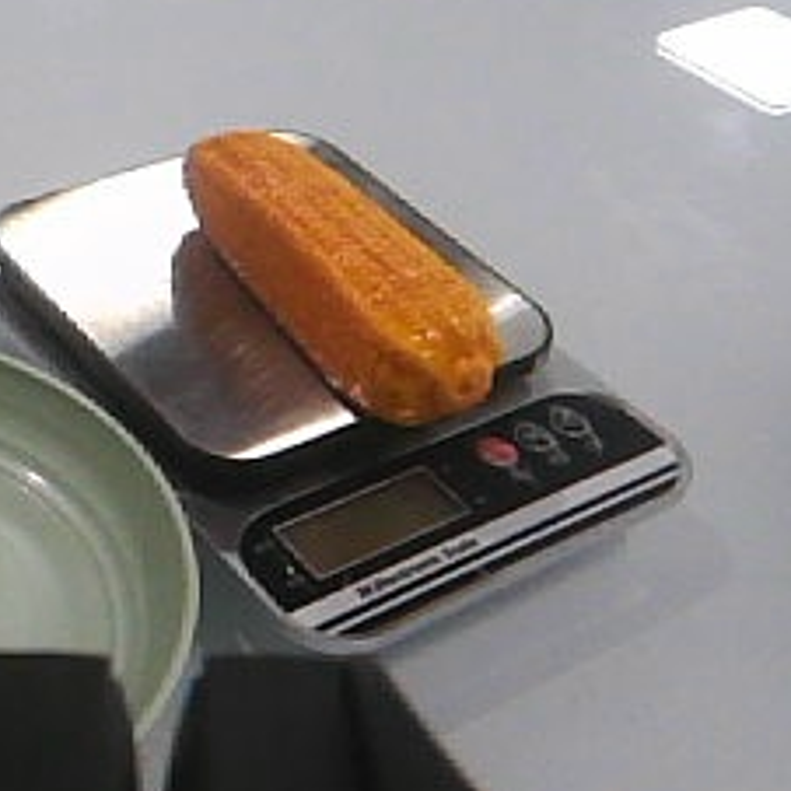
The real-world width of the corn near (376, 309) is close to 4.7 centimetres.
